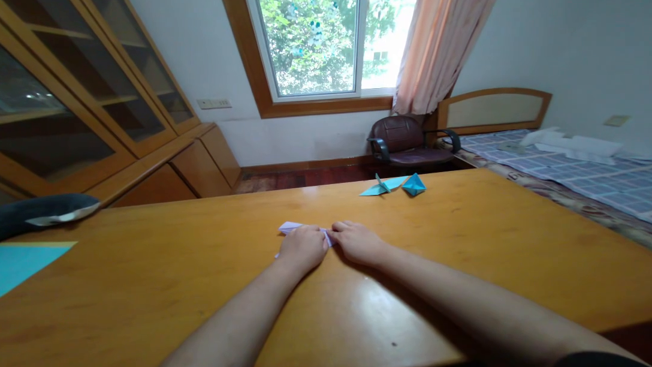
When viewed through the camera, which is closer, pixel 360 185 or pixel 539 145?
pixel 360 185

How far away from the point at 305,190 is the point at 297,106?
1.322 meters

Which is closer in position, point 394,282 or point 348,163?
point 394,282

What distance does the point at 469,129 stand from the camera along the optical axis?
5.961 ft

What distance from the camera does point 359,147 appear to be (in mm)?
1952

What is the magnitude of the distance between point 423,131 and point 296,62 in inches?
178.56

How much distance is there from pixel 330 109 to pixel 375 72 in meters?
8.456

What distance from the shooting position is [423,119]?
66.33 inches

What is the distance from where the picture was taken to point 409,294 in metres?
0.312

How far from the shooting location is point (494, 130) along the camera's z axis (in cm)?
184.9

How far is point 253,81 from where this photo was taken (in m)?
1.355

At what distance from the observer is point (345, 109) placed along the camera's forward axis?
1.622 m

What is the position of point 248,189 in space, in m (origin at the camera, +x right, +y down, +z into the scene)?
(-0.733, 0.074, 1.777)

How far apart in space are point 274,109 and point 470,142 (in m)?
1.727

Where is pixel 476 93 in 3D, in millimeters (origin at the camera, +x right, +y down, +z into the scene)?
(1222, -973, 1481)

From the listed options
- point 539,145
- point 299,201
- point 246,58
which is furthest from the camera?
point 539,145

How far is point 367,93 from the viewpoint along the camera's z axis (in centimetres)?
152.6

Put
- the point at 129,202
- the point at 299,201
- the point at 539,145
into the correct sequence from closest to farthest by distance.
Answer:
1. the point at 299,201
2. the point at 129,202
3. the point at 539,145

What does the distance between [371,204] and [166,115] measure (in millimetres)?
1430

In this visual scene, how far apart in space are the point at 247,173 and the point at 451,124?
82.99 inches

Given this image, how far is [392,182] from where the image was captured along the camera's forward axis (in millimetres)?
589

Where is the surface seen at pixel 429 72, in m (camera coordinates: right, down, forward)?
(0.779, -1.116, 1.355)
